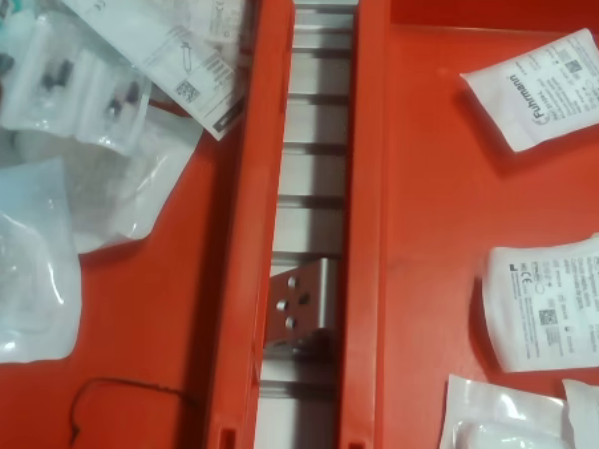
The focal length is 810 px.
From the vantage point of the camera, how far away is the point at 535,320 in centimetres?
43.2

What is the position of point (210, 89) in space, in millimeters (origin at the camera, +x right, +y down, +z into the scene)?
(-56, -85, 506)

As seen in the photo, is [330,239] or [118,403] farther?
[330,239]

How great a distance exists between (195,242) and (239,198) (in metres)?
0.078

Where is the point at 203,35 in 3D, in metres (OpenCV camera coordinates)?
(-0.063, -0.125, 0.534)

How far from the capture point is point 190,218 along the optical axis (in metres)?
0.489

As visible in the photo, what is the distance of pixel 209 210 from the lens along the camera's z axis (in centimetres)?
49.2

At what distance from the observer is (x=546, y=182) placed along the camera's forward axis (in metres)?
0.505

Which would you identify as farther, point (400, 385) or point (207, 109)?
point (207, 109)

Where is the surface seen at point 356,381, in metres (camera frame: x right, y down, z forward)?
(0.026, 0.071, 0.367)

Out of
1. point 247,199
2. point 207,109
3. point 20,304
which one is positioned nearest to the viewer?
point 247,199

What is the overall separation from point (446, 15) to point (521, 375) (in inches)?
9.77

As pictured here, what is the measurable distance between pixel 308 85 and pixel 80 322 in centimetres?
21.4

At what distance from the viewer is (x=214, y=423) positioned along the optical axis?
14.04 inches

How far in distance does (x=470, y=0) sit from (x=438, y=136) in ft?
0.315

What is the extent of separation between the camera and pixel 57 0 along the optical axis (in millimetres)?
503

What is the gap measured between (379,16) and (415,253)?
140 mm

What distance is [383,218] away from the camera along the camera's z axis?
41.3 centimetres

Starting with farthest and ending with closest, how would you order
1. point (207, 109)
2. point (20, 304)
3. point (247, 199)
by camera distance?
point (207, 109) → point (20, 304) → point (247, 199)

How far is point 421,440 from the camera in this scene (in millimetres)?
429

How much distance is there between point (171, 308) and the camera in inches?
18.16

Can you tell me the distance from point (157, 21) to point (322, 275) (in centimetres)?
20.1
